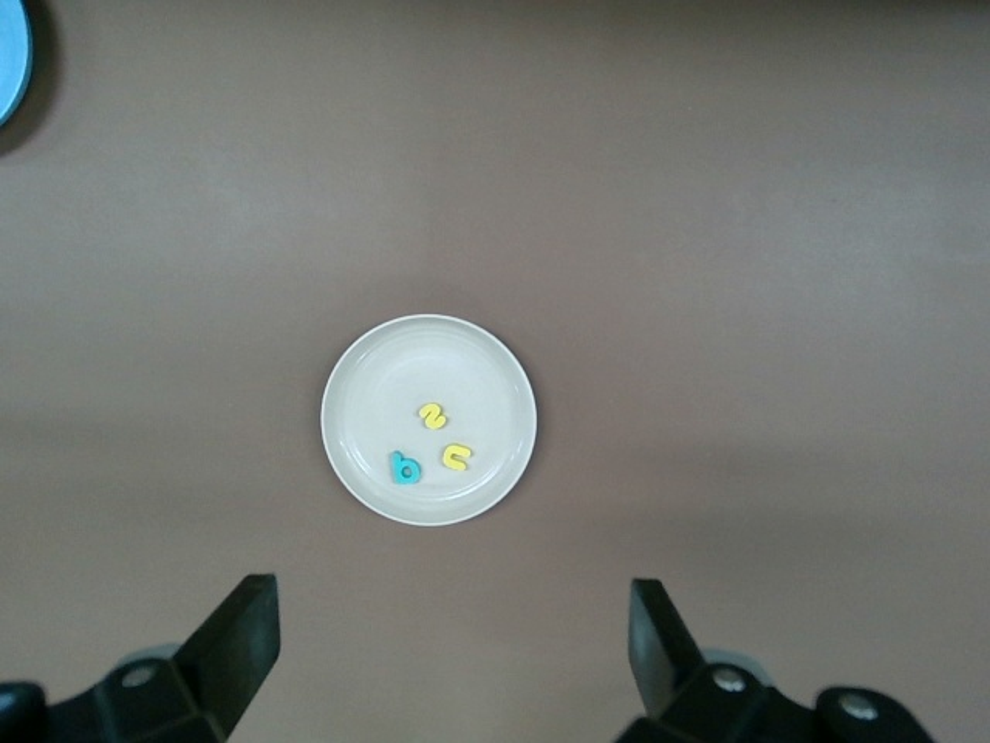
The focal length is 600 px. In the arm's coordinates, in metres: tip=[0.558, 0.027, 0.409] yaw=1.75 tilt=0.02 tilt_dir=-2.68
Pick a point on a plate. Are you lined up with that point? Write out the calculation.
Plate: at (427, 417)
Where the gripper would land: (486, 397)
Offset right in the picture ≈ -0.056 m
Offset up in the picture ≈ -0.018 m
Picture right, in the arm's axes = (cos(yaw), sin(yaw)) = (cos(1.75), sin(1.75)) = (-0.178, 0.984)
Picture up, in the arm's axes = (-sin(yaw), cos(yaw)) = (-0.984, -0.178)
Move = offset right × picture right + offset up × picture up = -0.056 × (-0.178, 0.984) + (-0.018) × (-0.984, -0.178) = (0.028, -0.052) m
New position = tip + move = (0.558, 0.027) + (0.028, -0.052) = (0.586, -0.025) m
Distance to move = √(0.028² + (-0.052)²) = 0.059 m
Lined up (within 0.02 m)? 0.059 ≥ 0.02, so no
